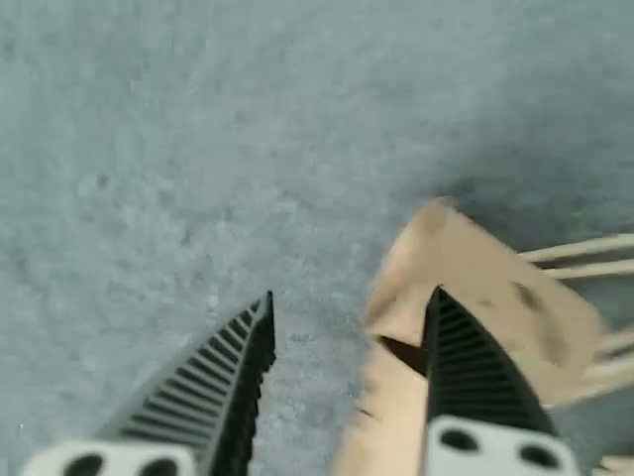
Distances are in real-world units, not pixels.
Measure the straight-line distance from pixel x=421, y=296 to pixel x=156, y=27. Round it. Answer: 25 cm
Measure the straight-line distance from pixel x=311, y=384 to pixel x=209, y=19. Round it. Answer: 24 cm
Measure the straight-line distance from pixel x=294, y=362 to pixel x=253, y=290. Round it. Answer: 5 cm
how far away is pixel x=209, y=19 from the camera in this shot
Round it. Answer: 30 cm
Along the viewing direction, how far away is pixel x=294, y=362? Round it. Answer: 26 cm
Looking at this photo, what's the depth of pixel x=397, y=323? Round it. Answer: 19 cm
